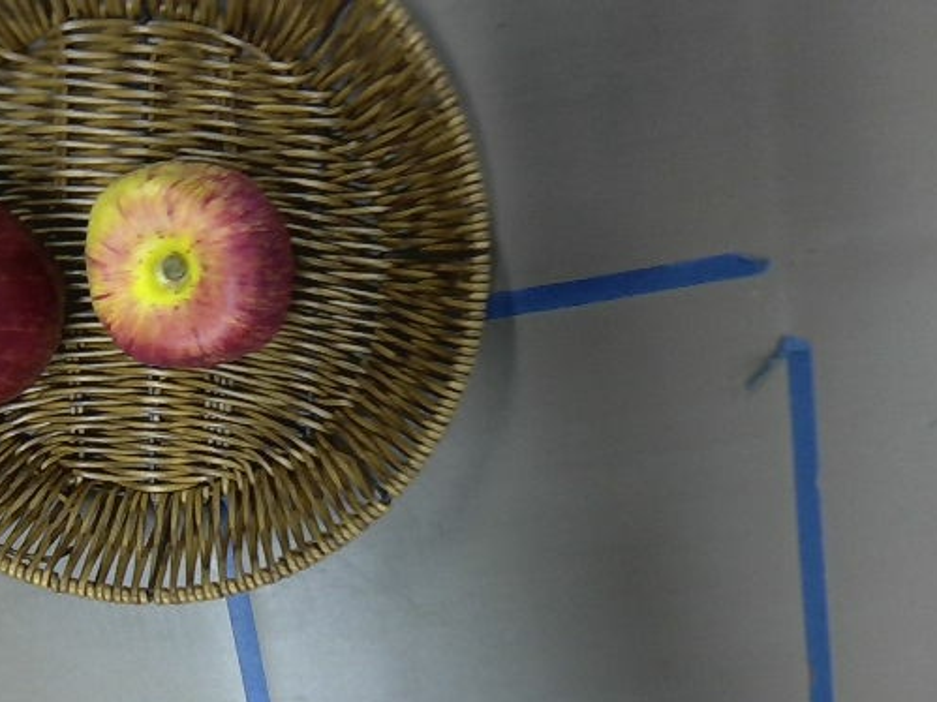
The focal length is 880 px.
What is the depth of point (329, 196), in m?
0.329
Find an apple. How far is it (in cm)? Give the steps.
Position in the image: (186, 243)
Edges: (87, 264), (293, 264)
Apparent size = 293 − 87 = 206 px
Real size ≈ 6.5 cm
Distance = focal length × real size ÷ apparent size = 880 × 6.5 ÷ 206 = 27.8 cm
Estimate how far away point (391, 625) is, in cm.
37.5
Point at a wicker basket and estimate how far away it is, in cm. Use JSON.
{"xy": [132, 483], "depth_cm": 35.4}
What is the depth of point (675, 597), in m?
0.369
